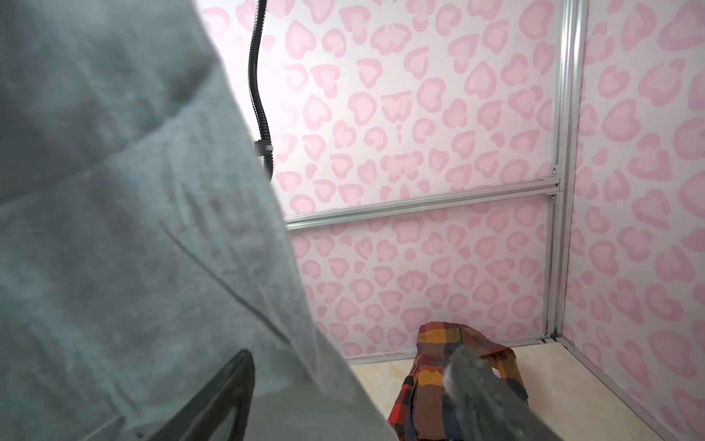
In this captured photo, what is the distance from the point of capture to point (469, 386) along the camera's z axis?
0.078 m

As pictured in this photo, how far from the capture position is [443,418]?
1.402 feet

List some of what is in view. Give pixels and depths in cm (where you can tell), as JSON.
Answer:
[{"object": "plaid shirt", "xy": [430, 381], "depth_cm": 48.5}, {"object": "gray cloth", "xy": [133, 229]}]

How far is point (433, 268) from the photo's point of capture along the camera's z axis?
2.299 feet

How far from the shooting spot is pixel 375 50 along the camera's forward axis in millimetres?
578

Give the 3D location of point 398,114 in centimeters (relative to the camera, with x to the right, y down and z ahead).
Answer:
(11.9, -24.8, 60.8)

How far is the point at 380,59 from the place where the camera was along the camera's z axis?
58.1cm

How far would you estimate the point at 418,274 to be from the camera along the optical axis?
27.84 inches

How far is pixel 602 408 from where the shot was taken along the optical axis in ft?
1.602

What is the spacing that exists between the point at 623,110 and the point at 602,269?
31.1cm

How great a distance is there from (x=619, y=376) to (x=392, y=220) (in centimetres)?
58.5

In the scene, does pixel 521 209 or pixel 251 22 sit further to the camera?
pixel 521 209

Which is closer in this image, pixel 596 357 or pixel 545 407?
pixel 545 407

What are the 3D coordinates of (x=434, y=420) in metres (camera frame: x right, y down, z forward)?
(0.145, 0.322, 0.426)

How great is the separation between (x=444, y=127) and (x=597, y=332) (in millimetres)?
576

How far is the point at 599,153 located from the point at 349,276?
63.6 cm

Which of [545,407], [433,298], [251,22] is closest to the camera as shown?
[545,407]

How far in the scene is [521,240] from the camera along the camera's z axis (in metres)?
0.667
